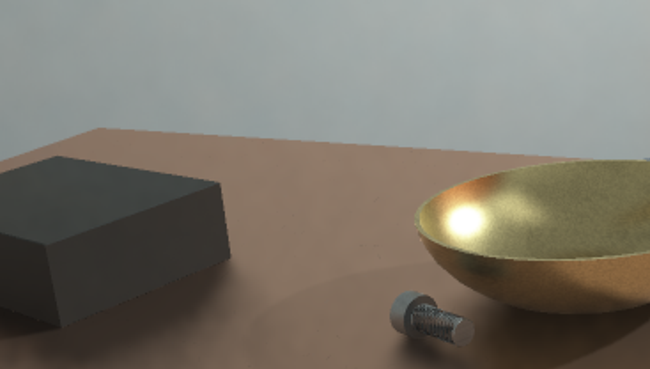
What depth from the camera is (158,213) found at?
806 millimetres

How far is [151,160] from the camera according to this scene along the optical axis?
45.97 inches

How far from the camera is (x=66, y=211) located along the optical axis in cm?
81.3

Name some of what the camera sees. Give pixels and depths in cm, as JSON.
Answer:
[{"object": "box", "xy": [64, 236], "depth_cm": 75.7}, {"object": "bowl", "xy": [585, 227], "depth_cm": 78.8}, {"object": "bolt", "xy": [429, 320], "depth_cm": 66.3}]

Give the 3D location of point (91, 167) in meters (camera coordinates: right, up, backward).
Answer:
(-0.177, 0.013, -0.927)

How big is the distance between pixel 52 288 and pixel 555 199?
325 mm

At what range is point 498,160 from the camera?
3.349 ft

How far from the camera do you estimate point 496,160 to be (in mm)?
1021

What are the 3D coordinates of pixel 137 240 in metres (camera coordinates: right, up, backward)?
(-0.122, -0.036, -0.796)

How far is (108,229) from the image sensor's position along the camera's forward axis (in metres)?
0.779

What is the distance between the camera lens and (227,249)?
33.55 inches

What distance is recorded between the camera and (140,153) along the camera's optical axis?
1.202 meters
